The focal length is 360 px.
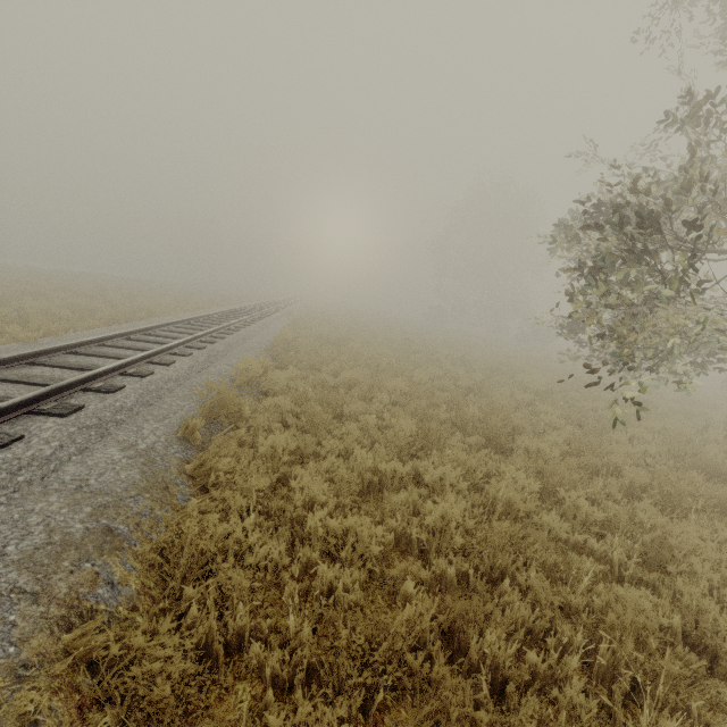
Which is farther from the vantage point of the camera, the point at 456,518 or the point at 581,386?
the point at 581,386

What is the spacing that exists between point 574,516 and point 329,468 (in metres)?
3.61

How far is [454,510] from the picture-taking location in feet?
13.7

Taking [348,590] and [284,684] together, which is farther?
[348,590]

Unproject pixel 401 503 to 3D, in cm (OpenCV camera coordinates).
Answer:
(50, 186, 482)

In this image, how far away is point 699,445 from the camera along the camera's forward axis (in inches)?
373

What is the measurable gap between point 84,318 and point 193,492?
1158 centimetres

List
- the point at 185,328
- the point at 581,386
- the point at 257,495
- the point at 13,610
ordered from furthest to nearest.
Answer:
1. the point at 581,386
2. the point at 185,328
3. the point at 257,495
4. the point at 13,610

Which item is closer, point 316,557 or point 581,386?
point 316,557

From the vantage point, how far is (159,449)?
4695mm

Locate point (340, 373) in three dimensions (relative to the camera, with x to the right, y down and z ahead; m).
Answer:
(-0.71, 0.30, 11.16)

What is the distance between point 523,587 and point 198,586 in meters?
3.07

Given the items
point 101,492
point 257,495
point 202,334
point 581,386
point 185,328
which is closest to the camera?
point 101,492

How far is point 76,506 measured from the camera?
3387mm

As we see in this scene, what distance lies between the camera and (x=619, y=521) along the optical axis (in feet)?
16.1

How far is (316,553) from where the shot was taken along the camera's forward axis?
3.66 meters

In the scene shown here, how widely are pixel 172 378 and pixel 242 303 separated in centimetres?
2478

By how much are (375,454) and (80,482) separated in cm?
402

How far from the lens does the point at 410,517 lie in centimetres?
448

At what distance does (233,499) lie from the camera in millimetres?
4055
